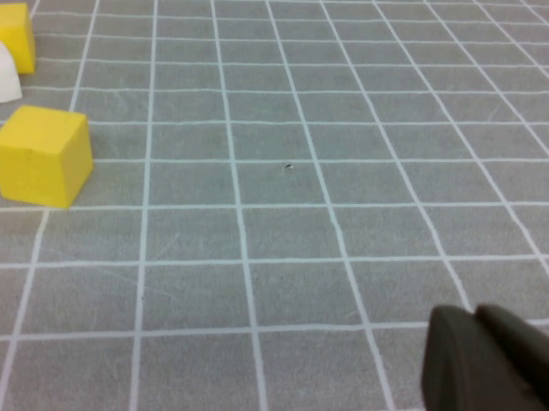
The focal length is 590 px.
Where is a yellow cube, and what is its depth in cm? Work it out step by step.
Position in the image: (42, 157)
Edges: (34, 203), (47, 109)
Span in pixels = sqrt((47 - 34)^2 + (203 - 109)^2) = 95 px
Physical span ≈ 4.9 cm
Distance = focal length * physical span / span in pixels = 590 * 4.9 / 95 = 30.4 cm
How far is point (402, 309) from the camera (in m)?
0.264
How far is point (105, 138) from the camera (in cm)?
35.0
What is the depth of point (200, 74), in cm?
41.4
